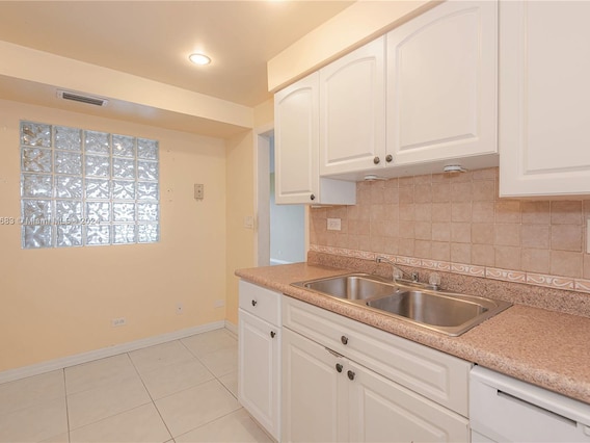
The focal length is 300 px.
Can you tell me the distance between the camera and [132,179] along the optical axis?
2.78 metres

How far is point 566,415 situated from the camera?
2.22 feet

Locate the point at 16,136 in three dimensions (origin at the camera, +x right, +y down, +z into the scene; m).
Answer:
(-2.08, -0.63, 2.27)

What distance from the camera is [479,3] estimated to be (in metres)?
1.05

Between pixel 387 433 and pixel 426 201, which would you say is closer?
pixel 387 433

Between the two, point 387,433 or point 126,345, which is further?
point 126,345

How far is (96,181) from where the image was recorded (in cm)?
260

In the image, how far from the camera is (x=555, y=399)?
697 mm

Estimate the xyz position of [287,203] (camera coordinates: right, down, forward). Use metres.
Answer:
(-0.05, -0.12, 2.01)

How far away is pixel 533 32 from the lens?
3.06 feet

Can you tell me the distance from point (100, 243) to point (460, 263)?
9.06ft

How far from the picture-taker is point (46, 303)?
241 cm

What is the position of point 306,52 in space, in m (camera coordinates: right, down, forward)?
(0.07, -1.00, 1.77)

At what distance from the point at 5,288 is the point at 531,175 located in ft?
10.7

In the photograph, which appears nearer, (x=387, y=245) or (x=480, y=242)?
(x=480, y=242)

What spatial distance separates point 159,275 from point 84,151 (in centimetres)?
126

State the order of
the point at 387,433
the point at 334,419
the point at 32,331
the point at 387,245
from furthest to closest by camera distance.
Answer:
the point at 32,331 → the point at 387,245 → the point at 334,419 → the point at 387,433

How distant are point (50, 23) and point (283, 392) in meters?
2.33

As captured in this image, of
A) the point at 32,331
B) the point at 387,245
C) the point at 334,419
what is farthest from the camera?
the point at 32,331

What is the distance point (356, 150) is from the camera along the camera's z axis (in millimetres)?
1503

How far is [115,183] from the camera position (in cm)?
270

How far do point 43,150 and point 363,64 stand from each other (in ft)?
8.17

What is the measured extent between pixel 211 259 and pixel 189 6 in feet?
7.61
